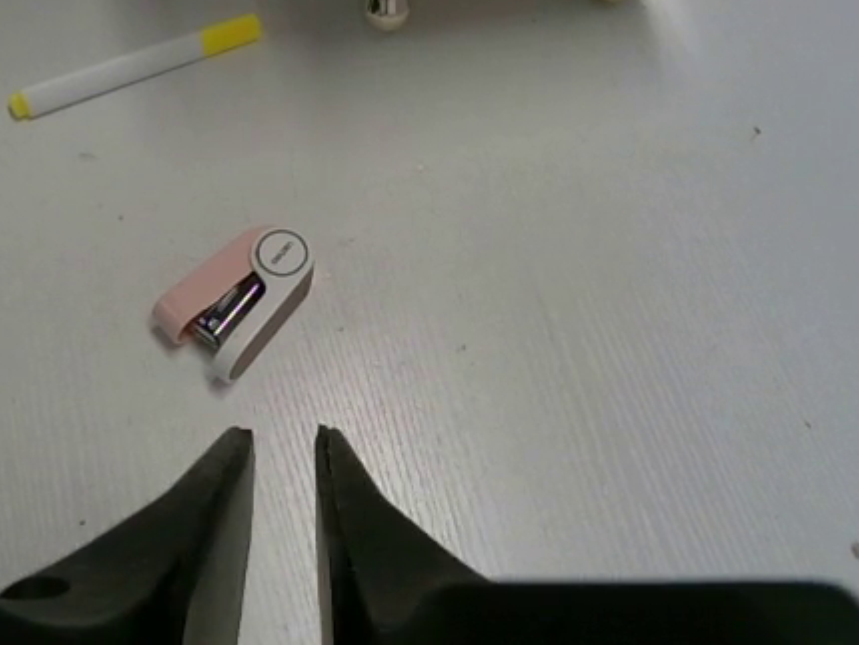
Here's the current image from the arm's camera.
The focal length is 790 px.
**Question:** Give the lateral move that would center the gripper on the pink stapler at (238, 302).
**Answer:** Left 2.6 cm

